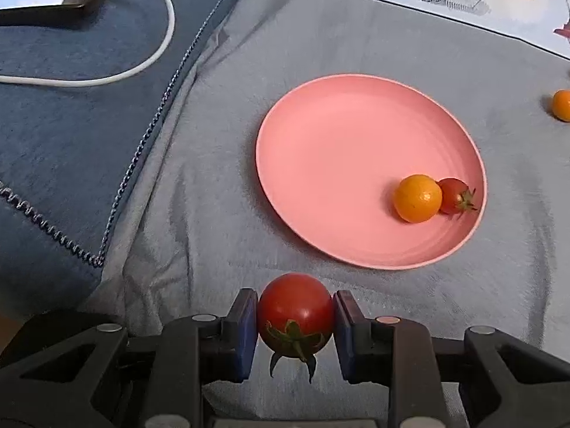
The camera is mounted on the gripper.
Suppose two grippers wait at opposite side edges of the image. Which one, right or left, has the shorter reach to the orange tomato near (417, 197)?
right
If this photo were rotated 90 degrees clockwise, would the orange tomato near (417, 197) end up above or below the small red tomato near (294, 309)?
below
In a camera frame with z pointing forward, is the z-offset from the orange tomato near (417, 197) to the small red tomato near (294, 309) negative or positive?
negative
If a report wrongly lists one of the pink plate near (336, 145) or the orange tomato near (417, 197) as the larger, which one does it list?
the orange tomato
